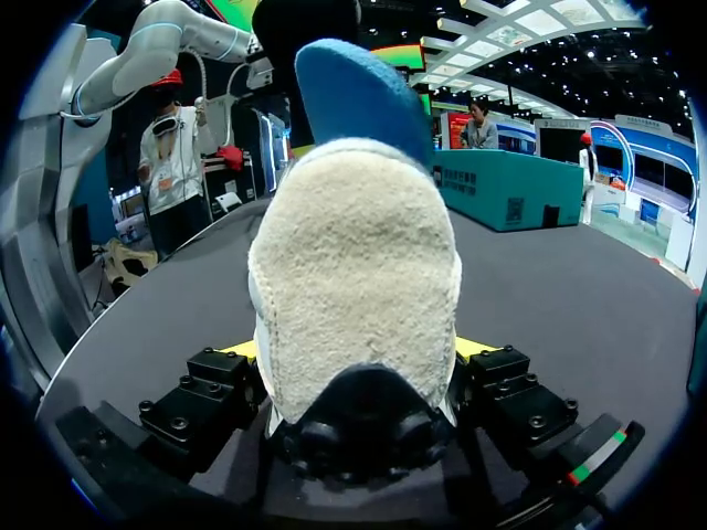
the surface at (460,72) observed depth	214.5 in
viewer distance to the surface at (470,304)	7.3 in
camera-to-surface at (473,197) distance	16.2 in
distance between the surface at (473,197) and the surface at (476,230)	3.4 in
distance the surface at (287,195) to the surface at (210,184)	86.3 in
camera depth of the surface at (476,230)	14.5 in
the surface at (173,339) z-depth	6.1 in
